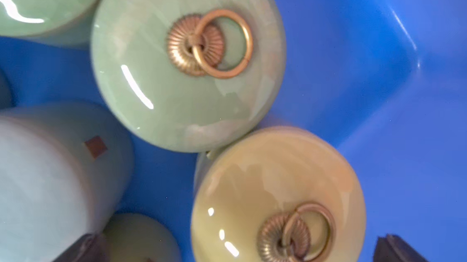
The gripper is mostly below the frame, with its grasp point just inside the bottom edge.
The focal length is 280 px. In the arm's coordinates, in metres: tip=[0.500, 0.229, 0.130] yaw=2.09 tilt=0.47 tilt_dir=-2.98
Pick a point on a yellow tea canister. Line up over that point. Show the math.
Yellow tea canister: pixel (262, 189)
Spot straight below the gripper: (240, 225)
Gap right in the image ~ 0.010 m
Gap up in the image ~ 0.013 m
Image right, in the arm's axes = (cos(yaw), sin(yaw)) = (cos(2.09), sin(2.09)) = (-0.496, 0.868)
Image up, in the arm's axes = (-sin(yaw), cos(yaw)) = (-0.868, -0.496)
Move = gap right * image right + gap up * image up = 0.010 * (-0.496, 0.868) + 0.013 * (-0.868, -0.496) = (-0.016, 0.002) m
Target = tip + move = (0.500, 0.229) + (-0.016, 0.002) = (0.484, 0.231) m
Length of the move = sqrt((-0.016)**2 + 0.002**2) = 0.016 m
Lined up before the move (within 0.02 m)? 0.016 < 0.02, so yes
